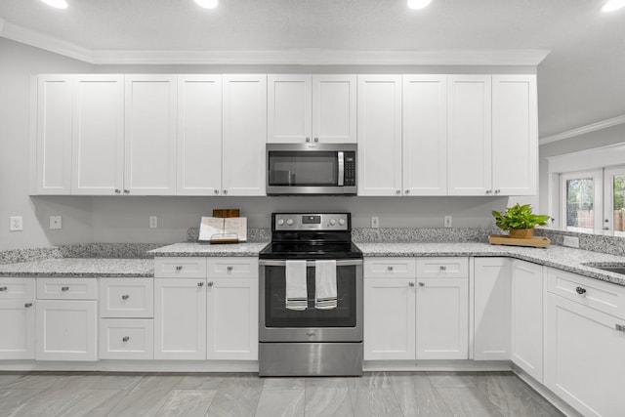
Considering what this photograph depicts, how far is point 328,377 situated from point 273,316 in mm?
604

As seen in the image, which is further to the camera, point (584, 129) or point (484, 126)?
point (584, 129)

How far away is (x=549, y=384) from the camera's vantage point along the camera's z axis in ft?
6.45

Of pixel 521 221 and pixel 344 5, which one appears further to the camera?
pixel 521 221

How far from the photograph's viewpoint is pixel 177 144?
2.69 meters

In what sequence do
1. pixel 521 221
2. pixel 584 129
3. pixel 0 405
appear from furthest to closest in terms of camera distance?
pixel 584 129
pixel 521 221
pixel 0 405

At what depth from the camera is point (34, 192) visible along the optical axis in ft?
8.65

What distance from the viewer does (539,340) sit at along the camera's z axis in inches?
81.4

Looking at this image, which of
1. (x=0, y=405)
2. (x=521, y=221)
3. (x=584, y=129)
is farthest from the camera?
(x=584, y=129)

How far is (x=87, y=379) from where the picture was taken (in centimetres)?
232

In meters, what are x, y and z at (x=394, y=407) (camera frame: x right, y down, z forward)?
(0.52, 1.27, 2.01)

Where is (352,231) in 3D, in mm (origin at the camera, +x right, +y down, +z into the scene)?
(373, 221, 2975)

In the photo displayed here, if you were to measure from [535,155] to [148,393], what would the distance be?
3570 mm

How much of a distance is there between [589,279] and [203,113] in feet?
9.50

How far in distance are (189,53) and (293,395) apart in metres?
2.93

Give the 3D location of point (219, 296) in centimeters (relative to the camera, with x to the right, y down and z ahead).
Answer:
(-70, 66, 238)

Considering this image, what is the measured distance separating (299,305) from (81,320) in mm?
1620

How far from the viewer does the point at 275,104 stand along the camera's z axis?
2.70 metres

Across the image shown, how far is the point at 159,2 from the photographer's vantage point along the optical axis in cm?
220

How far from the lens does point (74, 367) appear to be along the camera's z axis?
7.82 feet

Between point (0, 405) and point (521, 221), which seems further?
point (521, 221)

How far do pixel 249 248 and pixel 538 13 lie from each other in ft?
9.06

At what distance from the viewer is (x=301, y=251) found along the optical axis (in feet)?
8.05
